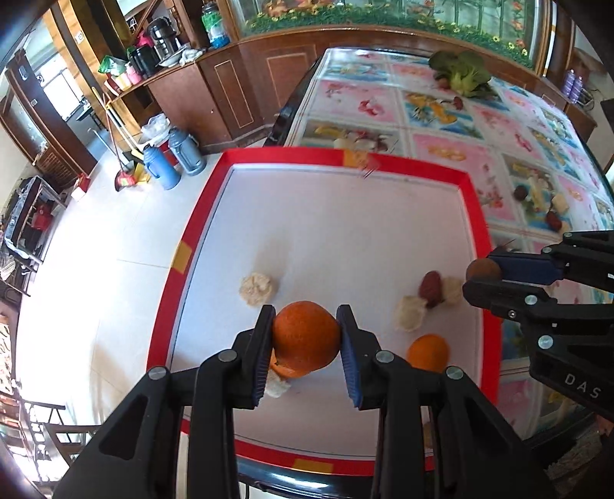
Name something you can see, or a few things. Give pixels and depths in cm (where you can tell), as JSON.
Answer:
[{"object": "pale tiled floor", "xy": [96, 268]}, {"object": "broom", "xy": [126, 178], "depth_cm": 151.0}, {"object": "wooden cabinet", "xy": [245, 88], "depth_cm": 113.3}, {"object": "red tray", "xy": [395, 162], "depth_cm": 20.8}, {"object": "flowered glass panel", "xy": [383, 12]}]

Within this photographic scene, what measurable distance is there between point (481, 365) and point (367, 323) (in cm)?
10.7

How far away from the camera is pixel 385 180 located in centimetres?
22.4

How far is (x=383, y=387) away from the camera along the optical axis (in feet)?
0.218

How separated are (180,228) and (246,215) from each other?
1212 millimetres

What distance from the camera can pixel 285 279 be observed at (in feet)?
0.609

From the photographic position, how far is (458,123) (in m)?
0.270

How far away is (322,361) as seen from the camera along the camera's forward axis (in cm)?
9.6

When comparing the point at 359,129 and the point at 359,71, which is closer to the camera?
the point at 359,129

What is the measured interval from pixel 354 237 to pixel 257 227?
0.285 feet

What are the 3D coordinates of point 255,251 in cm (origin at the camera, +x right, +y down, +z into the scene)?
(-4.3, -0.2, 19.9)

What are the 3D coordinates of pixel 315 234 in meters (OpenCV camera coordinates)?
(0.009, -0.016, 0.201)

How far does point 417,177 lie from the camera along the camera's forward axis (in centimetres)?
21.6

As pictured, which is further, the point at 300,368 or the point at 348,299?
the point at 348,299

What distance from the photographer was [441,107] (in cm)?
29.3

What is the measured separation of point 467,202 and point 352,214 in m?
0.124

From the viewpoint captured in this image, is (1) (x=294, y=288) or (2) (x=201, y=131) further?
(2) (x=201, y=131)

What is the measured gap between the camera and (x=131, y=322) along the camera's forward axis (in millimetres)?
1009
